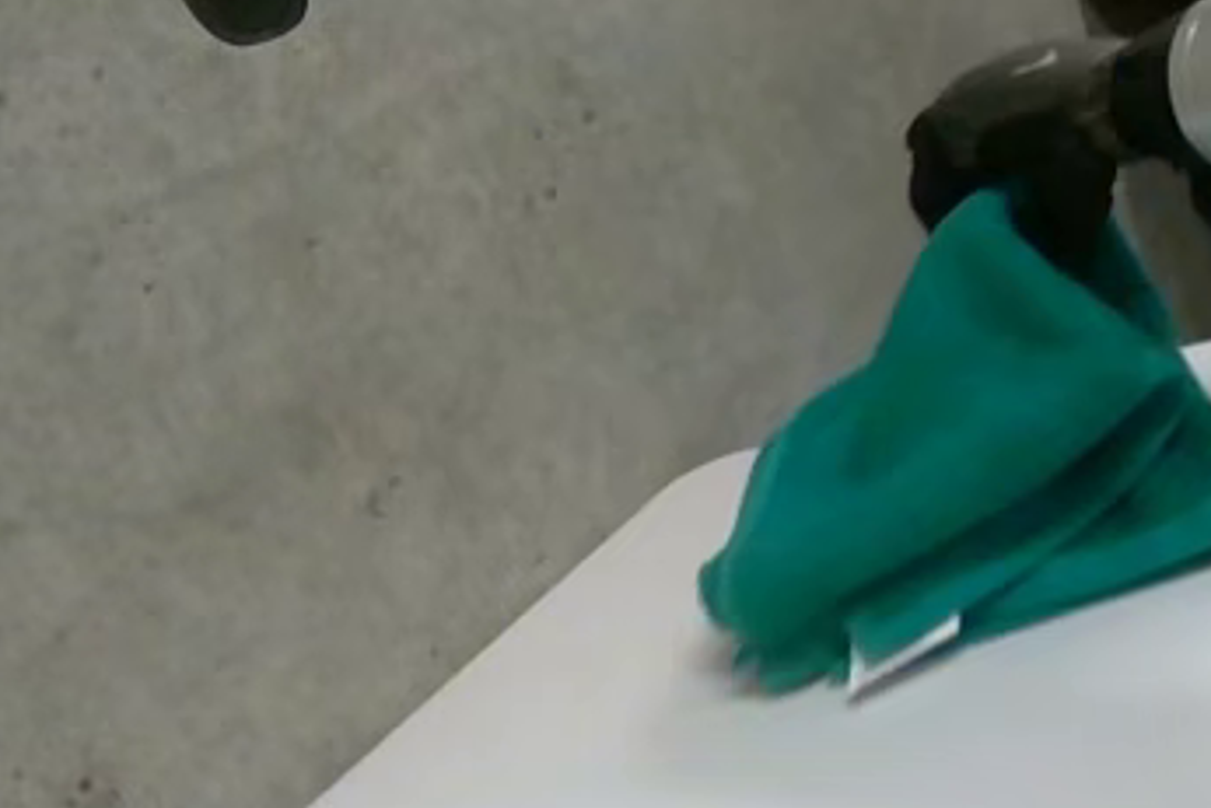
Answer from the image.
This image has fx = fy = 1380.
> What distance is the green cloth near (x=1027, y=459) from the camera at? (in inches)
20.7
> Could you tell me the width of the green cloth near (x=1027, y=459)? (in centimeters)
13.3
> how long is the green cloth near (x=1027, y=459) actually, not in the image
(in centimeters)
18.7
